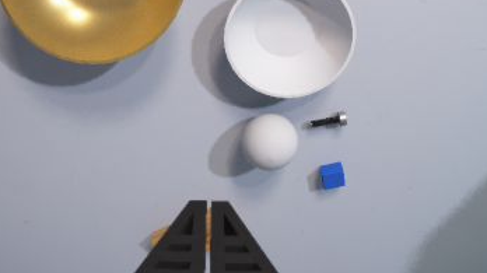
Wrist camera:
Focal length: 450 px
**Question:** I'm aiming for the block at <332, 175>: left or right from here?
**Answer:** Right.

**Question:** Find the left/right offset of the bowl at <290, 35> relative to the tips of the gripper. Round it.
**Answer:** 3 inches to the right.

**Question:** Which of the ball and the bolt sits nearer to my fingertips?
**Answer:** The ball.

